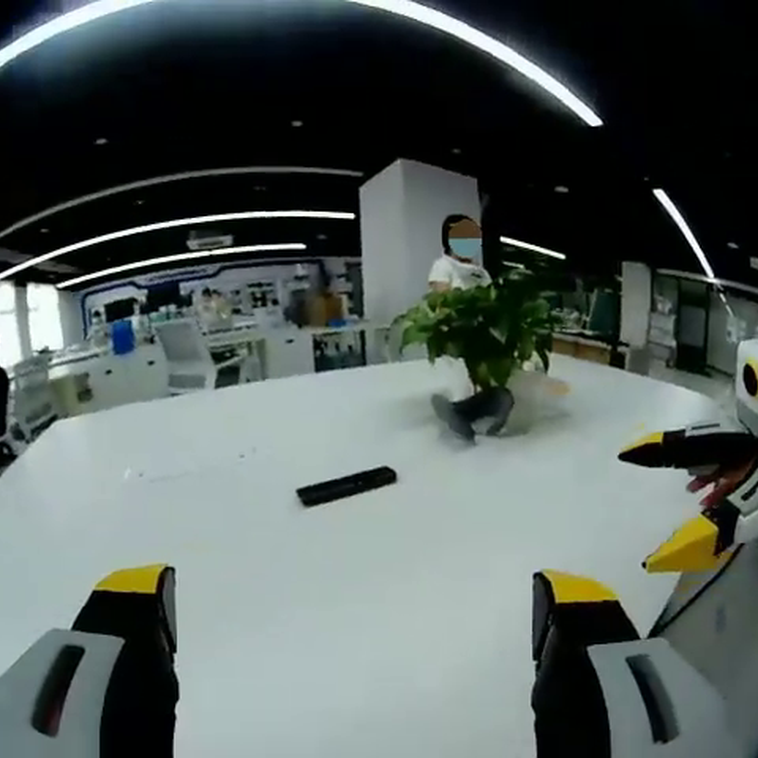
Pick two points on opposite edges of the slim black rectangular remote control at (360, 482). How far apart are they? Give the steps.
True size ~ 14.5 cm
Edge pixels: (299, 499), (395, 473)
Size in pixels = sqrt((395 - 299)**2 + (499 - 473)**2) = 99 px
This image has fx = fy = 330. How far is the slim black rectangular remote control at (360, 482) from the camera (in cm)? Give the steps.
Distance = focal length * true size / size in pixels = 330 * 14.5 / 99 = 48.3 cm
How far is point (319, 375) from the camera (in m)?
1.15
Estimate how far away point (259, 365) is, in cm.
267.5
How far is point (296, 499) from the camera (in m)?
0.45
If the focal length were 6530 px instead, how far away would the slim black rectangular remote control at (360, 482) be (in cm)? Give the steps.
Distance = focal length * true size / size in pixels = 6530 * 14.5 / 99 = 956.4 cm
